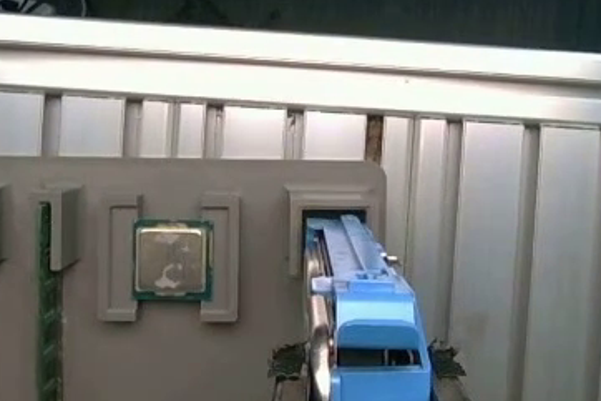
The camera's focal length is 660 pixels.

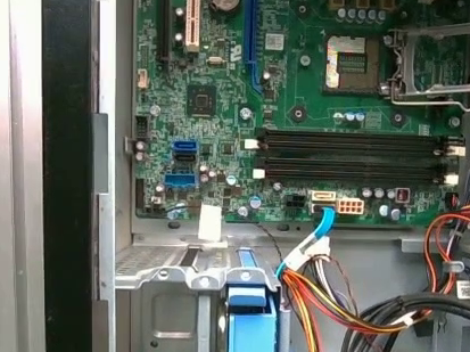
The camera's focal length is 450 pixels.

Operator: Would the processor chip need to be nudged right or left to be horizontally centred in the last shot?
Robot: left
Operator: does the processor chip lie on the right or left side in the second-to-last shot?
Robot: left
